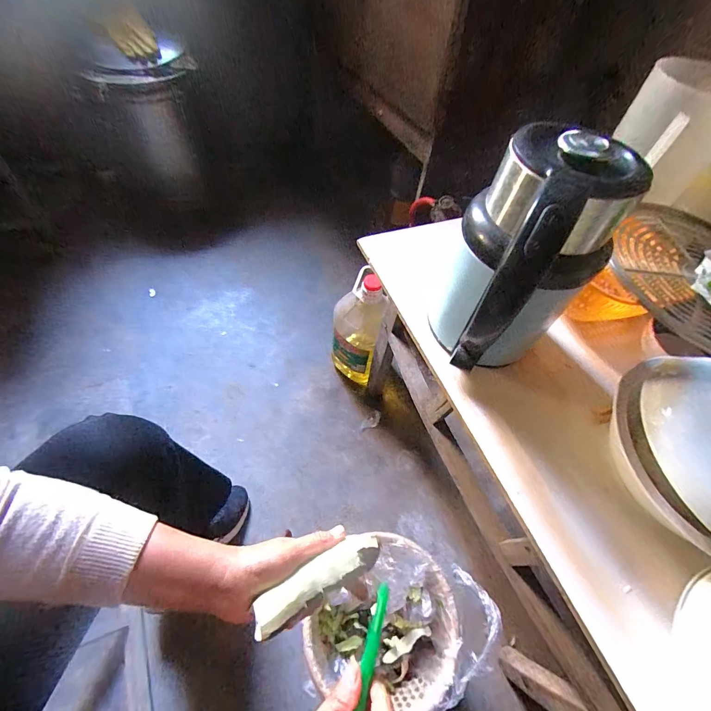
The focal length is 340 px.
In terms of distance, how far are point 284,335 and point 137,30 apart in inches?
35.66

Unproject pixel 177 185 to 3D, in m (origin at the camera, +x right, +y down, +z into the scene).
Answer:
(-0.652, -0.625, 1.259)

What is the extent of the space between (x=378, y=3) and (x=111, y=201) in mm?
1166

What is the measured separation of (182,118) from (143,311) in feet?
2.304

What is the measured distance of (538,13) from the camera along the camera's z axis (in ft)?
2.329

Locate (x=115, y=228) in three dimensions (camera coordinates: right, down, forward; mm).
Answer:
(-935, -494, 1338)

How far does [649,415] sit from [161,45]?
1352 millimetres

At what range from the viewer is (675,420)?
312 millimetres

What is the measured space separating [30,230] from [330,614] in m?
1.607

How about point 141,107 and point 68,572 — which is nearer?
point 68,572

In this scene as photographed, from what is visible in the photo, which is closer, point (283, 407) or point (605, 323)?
point (605, 323)

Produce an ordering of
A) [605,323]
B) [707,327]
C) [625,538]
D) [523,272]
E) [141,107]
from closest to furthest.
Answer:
1. [523,272]
2. [625,538]
3. [707,327]
4. [605,323]
5. [141,107]

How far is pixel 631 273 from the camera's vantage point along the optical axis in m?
0.429

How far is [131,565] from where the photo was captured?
0.300 metres

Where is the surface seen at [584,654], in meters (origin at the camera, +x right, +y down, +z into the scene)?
(0.291, 0.380, 0.435)

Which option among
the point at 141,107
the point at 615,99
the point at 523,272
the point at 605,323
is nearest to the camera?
the point at 523,272

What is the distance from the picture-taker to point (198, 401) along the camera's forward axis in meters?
0.969

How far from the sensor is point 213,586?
1.028 feet

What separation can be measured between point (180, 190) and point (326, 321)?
76.4 cm

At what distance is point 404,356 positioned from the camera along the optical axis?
68.2cm

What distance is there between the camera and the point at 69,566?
0.287 metres

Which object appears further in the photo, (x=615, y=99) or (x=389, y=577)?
(x=615, y=99)

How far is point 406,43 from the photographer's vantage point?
85.5 centimetres
